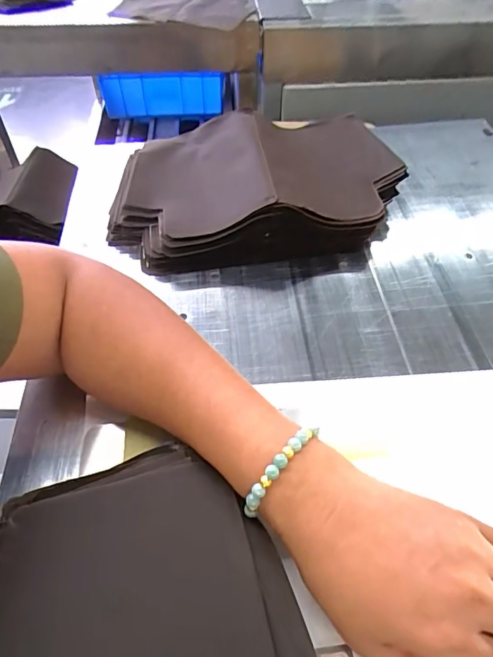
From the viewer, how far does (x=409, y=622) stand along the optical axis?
0.669 ft

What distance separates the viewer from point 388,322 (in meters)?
0.38

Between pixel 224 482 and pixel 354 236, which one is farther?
pixel 354 236

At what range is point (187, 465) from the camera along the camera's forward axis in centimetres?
26.3

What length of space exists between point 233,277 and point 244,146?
13.8 centimetres

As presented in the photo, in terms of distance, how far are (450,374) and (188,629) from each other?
0.25 metres

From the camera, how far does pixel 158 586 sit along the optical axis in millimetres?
232

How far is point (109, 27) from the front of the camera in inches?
33.07

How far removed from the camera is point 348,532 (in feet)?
0.74

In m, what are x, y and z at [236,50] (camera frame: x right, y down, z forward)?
(-0.020, -0.536, 0.870)

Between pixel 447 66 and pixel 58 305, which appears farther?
pixel 447 66

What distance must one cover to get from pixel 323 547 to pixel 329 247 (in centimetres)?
27.4

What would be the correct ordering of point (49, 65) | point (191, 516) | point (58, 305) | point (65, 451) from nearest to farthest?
point (191, 516), point (58, 305), point (65, 451), point (49, 65)

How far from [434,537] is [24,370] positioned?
0.862 feet

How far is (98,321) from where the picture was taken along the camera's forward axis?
28.1cm

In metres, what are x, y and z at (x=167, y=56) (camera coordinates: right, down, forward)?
(-0.142, -0.487, 0.806)

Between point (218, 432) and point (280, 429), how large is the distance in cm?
3.5

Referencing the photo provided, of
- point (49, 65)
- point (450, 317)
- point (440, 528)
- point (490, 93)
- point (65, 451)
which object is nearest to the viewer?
point (440, 528)

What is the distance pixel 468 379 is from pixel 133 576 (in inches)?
10.67

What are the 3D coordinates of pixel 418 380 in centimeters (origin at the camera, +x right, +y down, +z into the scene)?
(13.2, 4.0, 34.5)

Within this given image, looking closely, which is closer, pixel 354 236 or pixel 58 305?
pixel 58 305

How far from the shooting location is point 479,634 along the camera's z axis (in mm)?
203

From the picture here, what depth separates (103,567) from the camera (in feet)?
0.78
